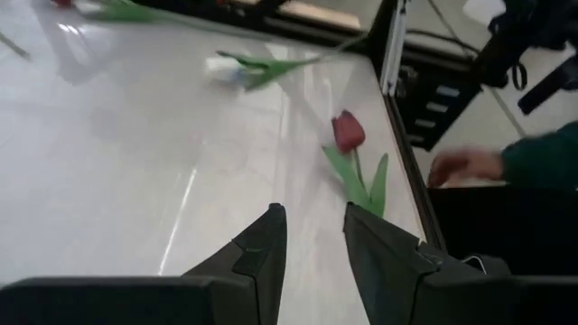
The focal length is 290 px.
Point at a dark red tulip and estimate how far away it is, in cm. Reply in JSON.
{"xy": [348, 133], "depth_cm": 33.3}
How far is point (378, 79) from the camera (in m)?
0.502
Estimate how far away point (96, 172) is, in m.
0.258
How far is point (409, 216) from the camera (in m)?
0.320
